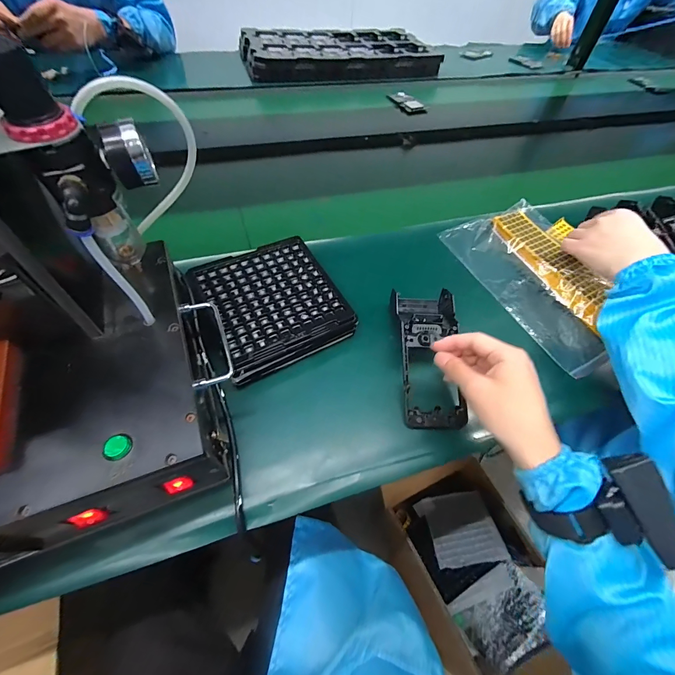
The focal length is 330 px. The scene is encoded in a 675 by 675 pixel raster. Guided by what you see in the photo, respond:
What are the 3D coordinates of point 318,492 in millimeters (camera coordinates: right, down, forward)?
(-19, 155, 327)

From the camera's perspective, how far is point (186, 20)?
1495 millimetres

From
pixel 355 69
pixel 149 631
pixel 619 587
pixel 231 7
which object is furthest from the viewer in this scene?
pixel 231 7

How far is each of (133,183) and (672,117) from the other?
5.965 feet

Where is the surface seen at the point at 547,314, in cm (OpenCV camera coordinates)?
(30.6, -3.4, 47.8)

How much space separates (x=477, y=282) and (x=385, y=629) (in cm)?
48.3

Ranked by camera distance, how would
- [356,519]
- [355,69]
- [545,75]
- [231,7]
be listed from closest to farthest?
[356,519], [355,69], [545,75], [231,7]

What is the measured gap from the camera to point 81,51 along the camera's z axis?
799 mm

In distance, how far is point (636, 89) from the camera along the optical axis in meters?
1.146

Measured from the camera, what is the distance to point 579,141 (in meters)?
1.260

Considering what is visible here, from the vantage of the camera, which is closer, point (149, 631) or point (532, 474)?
point (532, 474)

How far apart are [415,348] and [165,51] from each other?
48.19 inches

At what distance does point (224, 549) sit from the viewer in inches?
19.77

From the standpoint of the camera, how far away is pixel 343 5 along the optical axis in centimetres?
197.2

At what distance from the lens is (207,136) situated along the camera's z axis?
71.9 centimetres

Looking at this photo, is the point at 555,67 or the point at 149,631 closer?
the point at 149,631

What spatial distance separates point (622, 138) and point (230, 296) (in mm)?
1663

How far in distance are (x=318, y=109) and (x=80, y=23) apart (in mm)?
586

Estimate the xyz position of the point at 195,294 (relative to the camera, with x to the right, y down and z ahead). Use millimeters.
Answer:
(-170, -52, 392)

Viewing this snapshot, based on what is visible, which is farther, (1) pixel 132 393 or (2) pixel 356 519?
(2) pixel 356 519

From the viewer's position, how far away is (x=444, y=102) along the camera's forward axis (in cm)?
105.6

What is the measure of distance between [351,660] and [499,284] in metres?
0.524

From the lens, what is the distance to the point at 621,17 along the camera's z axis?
4.521 feet
